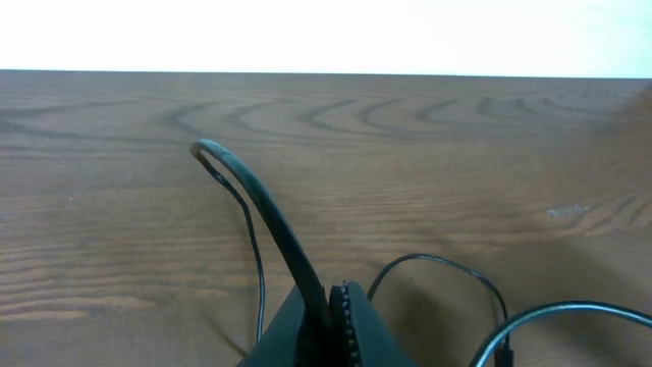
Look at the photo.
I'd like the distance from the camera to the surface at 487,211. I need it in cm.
Approximately 48.7 cm.
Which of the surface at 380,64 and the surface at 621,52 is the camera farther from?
The surface at 621,52.
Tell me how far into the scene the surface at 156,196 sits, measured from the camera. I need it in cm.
Approximately 40.1 cm.
